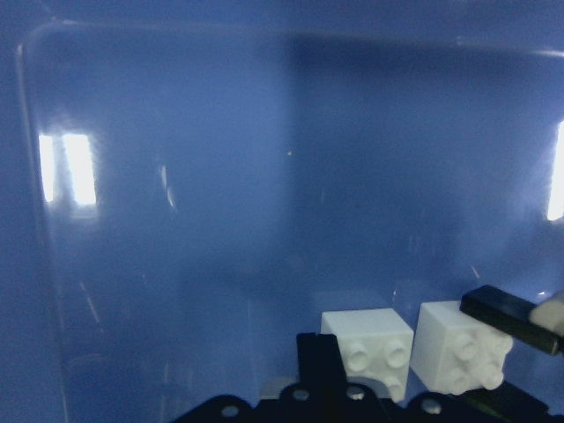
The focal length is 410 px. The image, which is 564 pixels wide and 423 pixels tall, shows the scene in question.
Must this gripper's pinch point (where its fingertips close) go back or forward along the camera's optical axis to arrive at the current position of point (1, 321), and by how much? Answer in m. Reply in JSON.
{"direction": "back", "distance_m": 0.032}

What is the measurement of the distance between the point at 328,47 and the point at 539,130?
98 millimetres

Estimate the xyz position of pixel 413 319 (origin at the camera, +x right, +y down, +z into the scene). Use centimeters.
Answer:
(5.8, 4.8, 18.3)

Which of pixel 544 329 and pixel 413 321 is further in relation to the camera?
pixel 413 321

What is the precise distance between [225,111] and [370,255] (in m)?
0.082

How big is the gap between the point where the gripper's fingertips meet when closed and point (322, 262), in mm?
38

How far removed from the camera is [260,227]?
0.158m

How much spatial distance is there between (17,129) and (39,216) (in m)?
0.030

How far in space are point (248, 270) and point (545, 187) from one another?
13.4cm

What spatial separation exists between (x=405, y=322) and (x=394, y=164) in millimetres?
72

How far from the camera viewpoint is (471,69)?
158 mm

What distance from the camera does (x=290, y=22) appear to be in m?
0.136

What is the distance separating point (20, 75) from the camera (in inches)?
4.97

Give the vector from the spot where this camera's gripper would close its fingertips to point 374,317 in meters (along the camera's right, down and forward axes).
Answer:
(0.025, -0.014, 0.008)

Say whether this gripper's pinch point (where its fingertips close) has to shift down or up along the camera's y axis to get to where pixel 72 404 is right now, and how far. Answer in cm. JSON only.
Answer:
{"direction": "down", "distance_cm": 1.9}

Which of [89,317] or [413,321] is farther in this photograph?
[413,321]

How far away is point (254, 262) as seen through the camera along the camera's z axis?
16.1 centimetres

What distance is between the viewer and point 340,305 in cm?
17.4

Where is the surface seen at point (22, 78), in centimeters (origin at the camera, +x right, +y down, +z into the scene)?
(-8.2, -4.2, 12.7)

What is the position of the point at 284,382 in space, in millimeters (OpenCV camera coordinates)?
(0, 69, 167)

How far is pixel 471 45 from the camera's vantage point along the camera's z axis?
15.3cm

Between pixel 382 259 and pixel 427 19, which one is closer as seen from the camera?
pixel 427 19

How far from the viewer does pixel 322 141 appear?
0.505 ft

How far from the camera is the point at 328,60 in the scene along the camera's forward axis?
0.147 metres

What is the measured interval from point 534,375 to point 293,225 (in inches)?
6.01
